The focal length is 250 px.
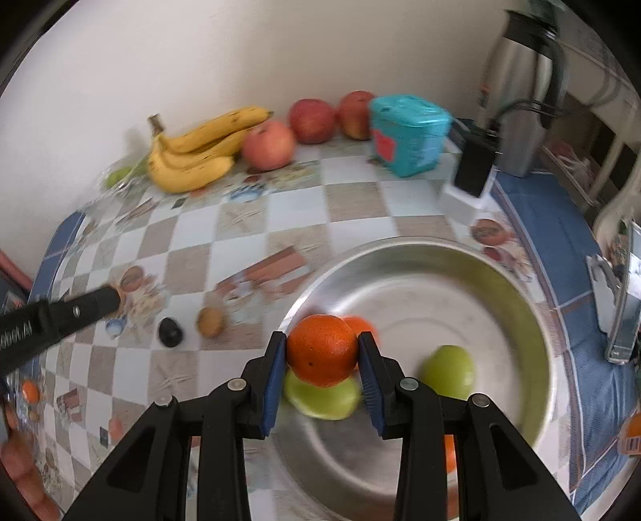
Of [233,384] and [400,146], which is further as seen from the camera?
[400,146]

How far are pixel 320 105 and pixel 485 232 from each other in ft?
0.916

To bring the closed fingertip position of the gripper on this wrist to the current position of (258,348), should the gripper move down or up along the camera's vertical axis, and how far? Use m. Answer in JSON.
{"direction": "down", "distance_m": 0.025}

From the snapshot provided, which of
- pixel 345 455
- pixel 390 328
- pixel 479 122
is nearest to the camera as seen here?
pixel 345 455

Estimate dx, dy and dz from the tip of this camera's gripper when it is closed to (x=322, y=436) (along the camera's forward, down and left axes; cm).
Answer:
(2.5, 8.2, -0.1)

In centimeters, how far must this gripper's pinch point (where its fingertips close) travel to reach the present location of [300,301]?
5.5

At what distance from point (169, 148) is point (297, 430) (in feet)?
1.399

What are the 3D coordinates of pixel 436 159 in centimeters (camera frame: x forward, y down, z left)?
(26.4, -14.9, -15.0)

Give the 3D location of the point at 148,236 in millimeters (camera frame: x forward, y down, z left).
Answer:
(285, -56, 242)

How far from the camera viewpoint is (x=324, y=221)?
251 millimetres

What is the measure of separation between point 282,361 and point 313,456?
9.7cm

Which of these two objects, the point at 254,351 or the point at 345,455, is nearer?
the point at 345,455

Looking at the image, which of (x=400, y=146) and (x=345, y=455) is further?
(x=400, y=146)

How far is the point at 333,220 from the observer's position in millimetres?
250

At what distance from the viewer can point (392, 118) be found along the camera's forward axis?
21.5 cm

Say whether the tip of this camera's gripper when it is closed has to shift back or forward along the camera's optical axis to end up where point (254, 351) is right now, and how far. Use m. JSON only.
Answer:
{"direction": "forward", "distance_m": 0.066}

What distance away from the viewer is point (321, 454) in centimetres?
14.5

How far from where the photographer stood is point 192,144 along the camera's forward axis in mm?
310

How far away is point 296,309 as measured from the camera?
0.177 m

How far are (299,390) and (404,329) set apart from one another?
0.318ft

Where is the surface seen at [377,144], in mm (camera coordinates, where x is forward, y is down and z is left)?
(271, -165, -74)

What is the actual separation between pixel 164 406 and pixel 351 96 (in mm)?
391

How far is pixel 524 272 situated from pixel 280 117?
432 mm

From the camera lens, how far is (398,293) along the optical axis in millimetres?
200

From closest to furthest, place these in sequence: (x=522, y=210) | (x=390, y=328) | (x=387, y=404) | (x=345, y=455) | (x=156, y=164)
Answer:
(x=387, y=404), (x=345, y=455), (x=390, y=328), (x=522, y=210), (x=156, y=164)

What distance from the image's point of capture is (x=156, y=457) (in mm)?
41

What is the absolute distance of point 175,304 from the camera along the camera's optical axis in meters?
0.228
